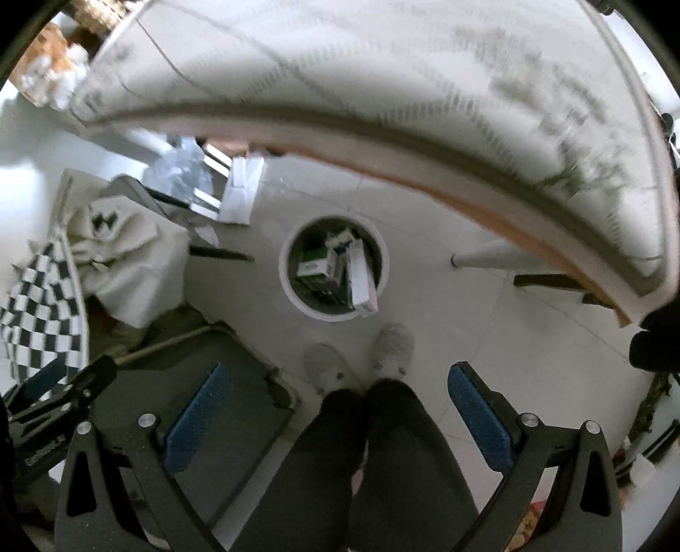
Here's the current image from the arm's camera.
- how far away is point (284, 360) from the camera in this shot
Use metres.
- around 0.851 m
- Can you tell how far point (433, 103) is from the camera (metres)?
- around 0.105 m
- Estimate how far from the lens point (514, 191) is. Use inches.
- around 4.7 in
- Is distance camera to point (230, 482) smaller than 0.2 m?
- nope
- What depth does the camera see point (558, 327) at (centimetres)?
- around 70.0 cm
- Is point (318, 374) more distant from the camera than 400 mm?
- yep
